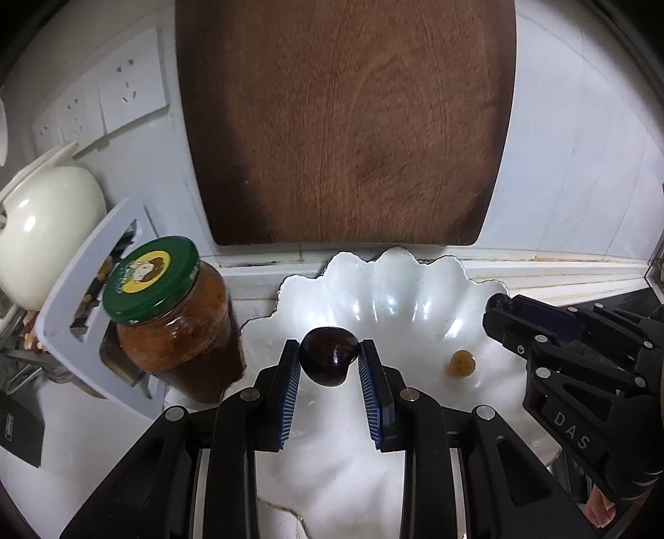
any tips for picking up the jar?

Grip it firmly around the body and keep it upright, since it looks like glass.

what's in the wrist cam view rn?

A black gripper holds a dark, glossy round item over a white dish with a wavy rim, with a green-lidded jar and a wooden board nearby and another black gripper at the right.

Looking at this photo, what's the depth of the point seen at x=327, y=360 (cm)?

10.8 centimeters

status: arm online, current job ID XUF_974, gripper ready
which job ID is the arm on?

The current job ID is XUF_974.

